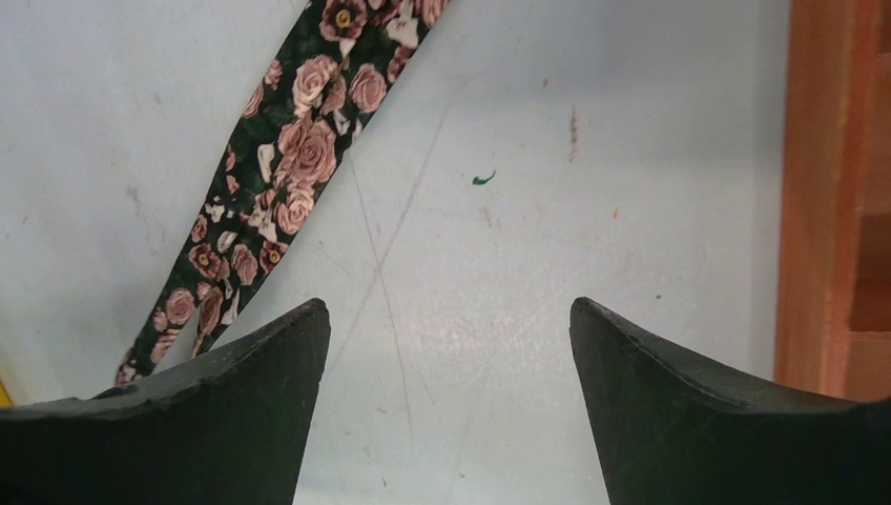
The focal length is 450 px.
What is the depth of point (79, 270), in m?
0.339
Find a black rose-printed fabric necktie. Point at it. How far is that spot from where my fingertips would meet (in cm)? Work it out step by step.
Where the fingertips would meet: pixel (447, 307), depth ≈ 14.9 cm
Black rose-printed fabric necktie: pixel (354, 39), depth ≈ 20.9 cm
Ahead = object depth - fingertip depth = 20.9 - 14.9 = 6.0 cm
Right of the fingertips ≈ -4.3 cm
Down from the fingertips ≈ -11.7 cm
Distance = sqrt(ahead^2 + right^2 + down^2) = sqrt(6.0^2 + (-4.3)^2 + (-11.7)^2) = 13.8 cm
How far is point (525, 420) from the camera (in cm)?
25.2
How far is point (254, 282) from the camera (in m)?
0.271
